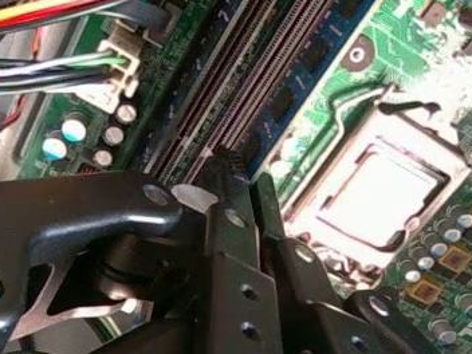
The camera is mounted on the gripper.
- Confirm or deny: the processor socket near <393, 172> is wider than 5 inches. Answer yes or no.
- No.
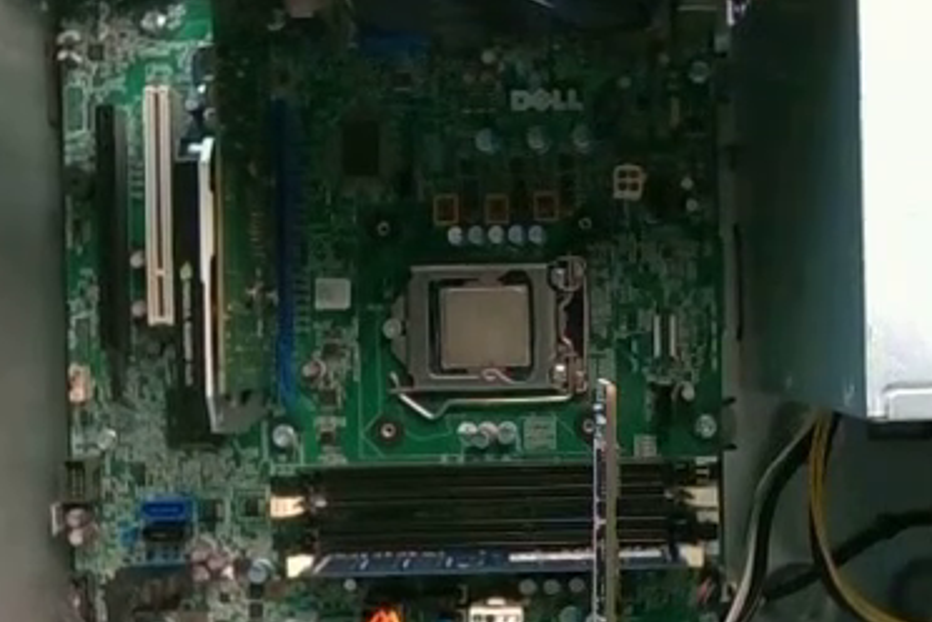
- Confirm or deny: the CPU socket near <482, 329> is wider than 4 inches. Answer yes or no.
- No.
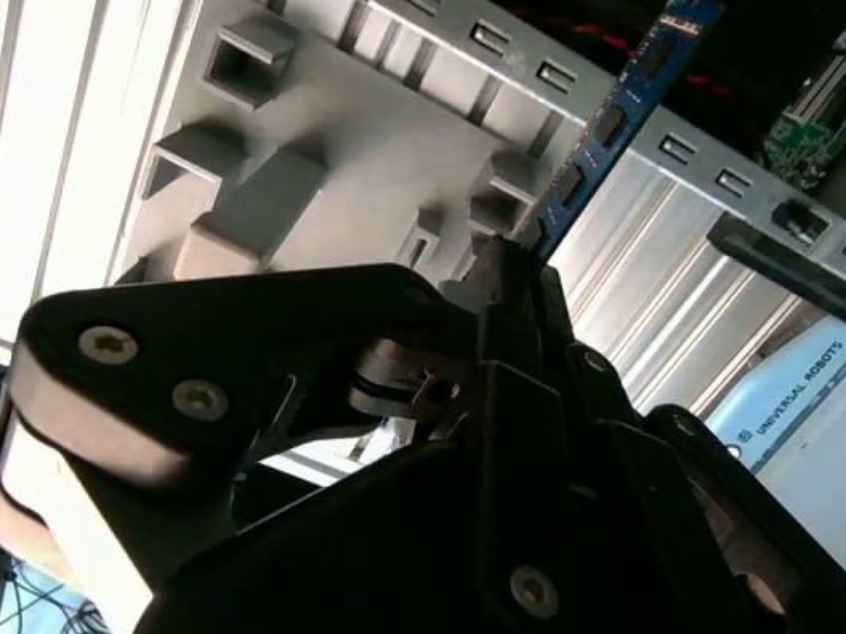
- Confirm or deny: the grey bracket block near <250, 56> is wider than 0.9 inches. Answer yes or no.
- Yes.
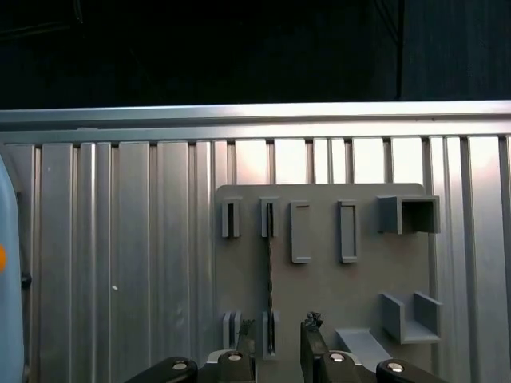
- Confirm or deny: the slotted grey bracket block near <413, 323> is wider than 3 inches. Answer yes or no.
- No.
